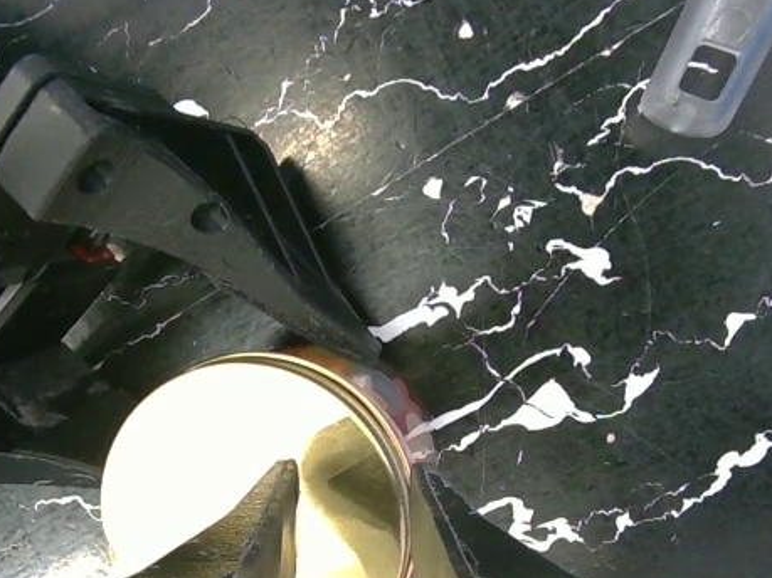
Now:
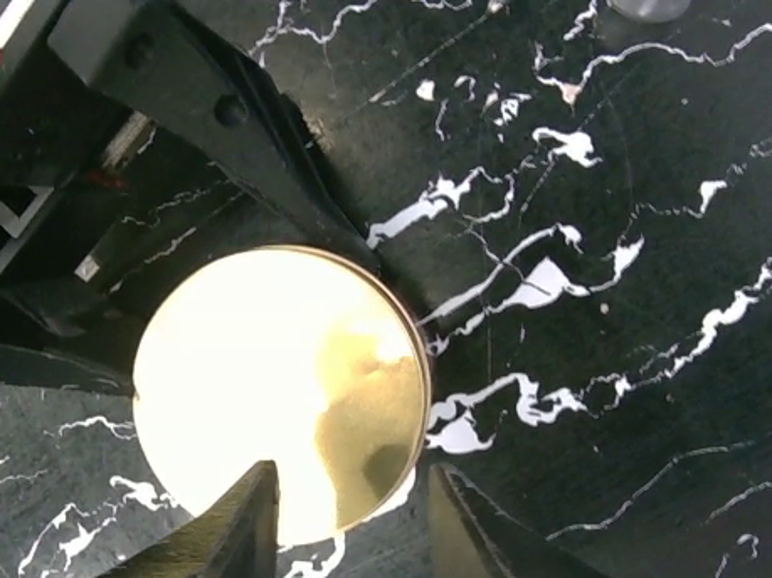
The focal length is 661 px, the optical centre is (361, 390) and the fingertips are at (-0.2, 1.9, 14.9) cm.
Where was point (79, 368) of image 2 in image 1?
[52, 465]
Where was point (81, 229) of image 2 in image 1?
[63, 306]
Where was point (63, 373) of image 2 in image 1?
[34, 470]
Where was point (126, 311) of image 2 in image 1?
[114, 384]
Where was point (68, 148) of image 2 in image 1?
[35, 248]
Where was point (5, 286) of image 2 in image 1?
out of view
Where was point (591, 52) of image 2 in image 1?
[616, 162]
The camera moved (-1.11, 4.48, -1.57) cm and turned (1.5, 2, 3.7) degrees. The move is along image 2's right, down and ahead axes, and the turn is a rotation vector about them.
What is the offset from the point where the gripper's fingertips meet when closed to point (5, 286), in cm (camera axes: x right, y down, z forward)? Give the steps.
Same point in image 1: out of view, so can't triangulate
Estimated depth ≈ 20.6 cm
Right of the camera = (x − centre x) × depth / focal length = (5 − 361) × 20.6 / 661 = -11.1 cm
Down from the camera = (y − centre y) × depth / focal length = (286 − 390) × 20.6 / 661 = -3.2 cm
Offset = (right, down, depth) − fingertips = (-11.1, -3.2, 20.6) − (-0.2, 1.9, 14.9) = (-10.9, -5.1, 5.7) cm
If I closed now, would that point be between the fingertips? no
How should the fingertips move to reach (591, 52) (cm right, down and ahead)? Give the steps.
Same point in image 1: (616, 162)
Lens distortion: small
With the camera's turn undone = (616, 162) rotated by (-1.5, -2, -3.7) degrees = (573, 169)
Parallax in y = 169 − 52 = 117 px
Pixels from centre = 169 − 390 = -221 px
Depth = (focal length × move down − pixels from centre × move ahead) / parallax = (661 × 4.48 − (-221) × (-1.57)) / 117 = (2961.28 − 346.97) / 117 = 2614.31 / 117 = 22.3 cm
Right of the camera = (x − centre x) × depth / focal length = (591 − 361) × 22.3 / 661 = 7.8 cm
Down from the camera = (y − centre y) × depth / focal length = (52 − 390) × 22.3 / 661 = -11.4 cm
Offset = (right, down, depth) − fingertips = (7.8, -11.4, 22.3) − (-0.2, 1.9, 14.9) = (8.0, -13.3, 7.4) cm
If I closed now, would that point be between the fingertips? no
